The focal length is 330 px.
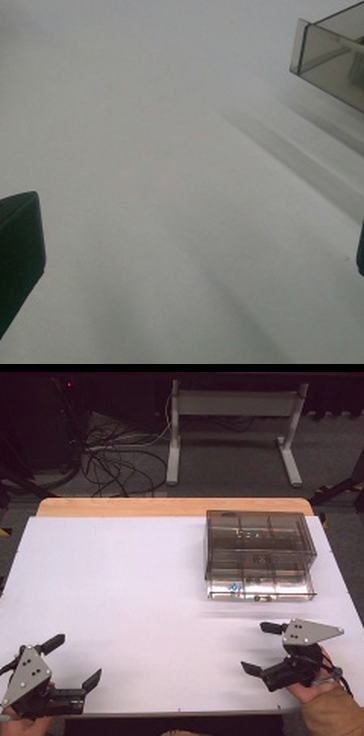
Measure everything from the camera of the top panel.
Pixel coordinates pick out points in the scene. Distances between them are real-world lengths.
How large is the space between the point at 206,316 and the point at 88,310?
0.049m

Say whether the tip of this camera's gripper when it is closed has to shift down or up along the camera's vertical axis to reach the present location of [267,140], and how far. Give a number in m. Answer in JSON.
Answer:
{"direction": "up", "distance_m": 0.032}

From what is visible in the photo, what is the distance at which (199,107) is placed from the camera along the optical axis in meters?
0.230

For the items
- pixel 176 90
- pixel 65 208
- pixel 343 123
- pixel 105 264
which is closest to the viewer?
pixel 105 264

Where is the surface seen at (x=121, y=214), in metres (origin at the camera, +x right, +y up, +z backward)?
(-0.031, -0.017, -0.169)

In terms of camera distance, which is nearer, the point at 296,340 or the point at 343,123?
the point at 296,340

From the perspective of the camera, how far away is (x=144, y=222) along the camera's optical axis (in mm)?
165

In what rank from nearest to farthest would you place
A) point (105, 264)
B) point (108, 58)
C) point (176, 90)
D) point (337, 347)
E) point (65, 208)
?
point (337, 347)
point (105, 264)
point (65, 208)
point (176, 90)
point (108, 58)

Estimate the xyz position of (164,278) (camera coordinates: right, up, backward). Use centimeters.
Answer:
(-0.8, -4.2, -14.5)

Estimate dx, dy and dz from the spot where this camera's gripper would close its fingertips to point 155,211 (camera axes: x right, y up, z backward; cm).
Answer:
(-1.7, -0.9, -5.7)

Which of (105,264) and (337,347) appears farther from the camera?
(105,264)

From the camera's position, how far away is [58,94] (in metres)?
0.248

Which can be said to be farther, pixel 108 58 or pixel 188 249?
pixel 108 58

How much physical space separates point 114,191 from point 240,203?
0.222 ft

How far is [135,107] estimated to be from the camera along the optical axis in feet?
0.764

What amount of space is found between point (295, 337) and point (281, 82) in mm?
181

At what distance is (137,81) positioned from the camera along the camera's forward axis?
0.844ft

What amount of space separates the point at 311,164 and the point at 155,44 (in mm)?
186

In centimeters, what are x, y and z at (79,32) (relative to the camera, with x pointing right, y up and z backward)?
(-10.3, 15.1, -32.6)

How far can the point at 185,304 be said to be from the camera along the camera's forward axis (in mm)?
137

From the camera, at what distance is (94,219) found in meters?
0.167

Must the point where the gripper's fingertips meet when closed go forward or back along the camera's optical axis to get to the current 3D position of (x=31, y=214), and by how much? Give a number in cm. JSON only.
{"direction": "back", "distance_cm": 3.2}

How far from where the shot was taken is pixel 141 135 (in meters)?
0.211

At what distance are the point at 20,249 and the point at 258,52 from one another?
0.261m

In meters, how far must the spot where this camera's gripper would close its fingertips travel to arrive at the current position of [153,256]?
0.051

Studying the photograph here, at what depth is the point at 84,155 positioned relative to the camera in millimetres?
200
